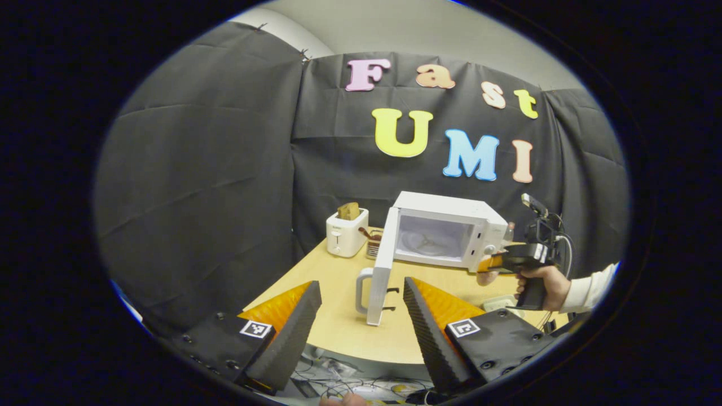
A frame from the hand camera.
The point at (460, 266) and the light wooden table at pixel (338, 327) are 532 millimeters apart.
From the camera's viewpoint, the farther of the point at (444, 129) and the point at (460, 266) is the point at (444, 129).
In camera coordinates, the light wooden table at pixel (338, 327) has a depth of 383 millimeters.
Relative to the camera, the point at (444, 132) sits at a depth of 897 millimeters.
A string stretched from the point at (316, 217) to the point at (371, 160) would measure 553 millimeters.
The distance between the lens and the point at (360, 159) is 1032 millimeters.
From the lens, the point at (316, 217) is about 1174 millimeters away.
The point at (294, 134) has a depth from the camera of 1036 millimeters.
